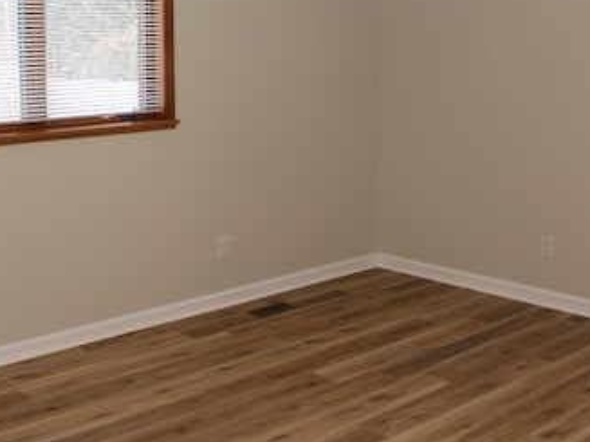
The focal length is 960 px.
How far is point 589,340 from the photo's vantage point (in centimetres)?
500

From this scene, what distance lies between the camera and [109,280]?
16.1 ft

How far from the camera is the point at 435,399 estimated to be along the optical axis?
423cm

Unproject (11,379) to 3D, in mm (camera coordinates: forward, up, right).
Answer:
(4342, -719, -1284)

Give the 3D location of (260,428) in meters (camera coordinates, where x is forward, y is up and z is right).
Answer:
(3.89, -0.82, -0.14)

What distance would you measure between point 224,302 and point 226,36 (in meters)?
1.49

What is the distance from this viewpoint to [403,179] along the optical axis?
20.3 ft

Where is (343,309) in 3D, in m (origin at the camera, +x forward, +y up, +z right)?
(5.45, -0.49, 0.27)

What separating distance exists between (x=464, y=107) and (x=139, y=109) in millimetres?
2016

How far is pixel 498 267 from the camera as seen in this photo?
19.0 feet

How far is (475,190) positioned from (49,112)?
2.61m

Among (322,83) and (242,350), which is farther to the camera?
(322,83)

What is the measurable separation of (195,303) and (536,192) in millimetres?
2030

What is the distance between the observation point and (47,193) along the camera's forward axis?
4.57 m

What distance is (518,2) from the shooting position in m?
5.44

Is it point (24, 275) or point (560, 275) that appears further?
point (560, 275)

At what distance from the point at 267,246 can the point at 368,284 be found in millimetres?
715

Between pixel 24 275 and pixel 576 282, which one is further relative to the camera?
pixel 576 282

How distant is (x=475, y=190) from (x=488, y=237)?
29cm

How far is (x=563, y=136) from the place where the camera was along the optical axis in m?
5.37

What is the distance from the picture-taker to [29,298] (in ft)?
15.1
